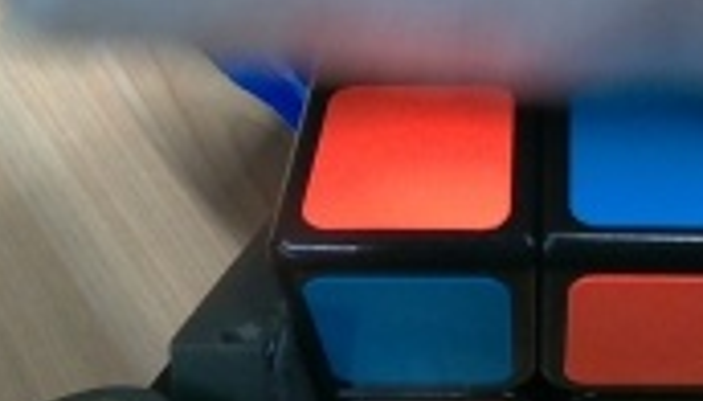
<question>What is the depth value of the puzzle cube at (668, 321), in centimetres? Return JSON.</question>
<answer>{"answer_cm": 7}</answer>
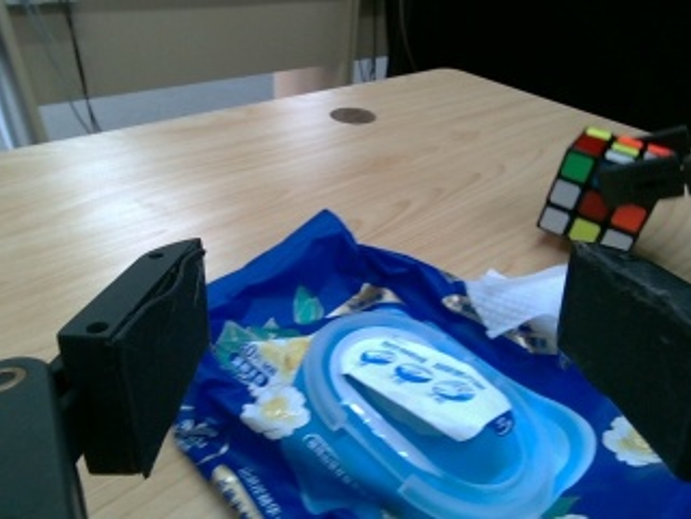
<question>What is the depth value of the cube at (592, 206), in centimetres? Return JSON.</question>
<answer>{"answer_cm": 29}</answer>
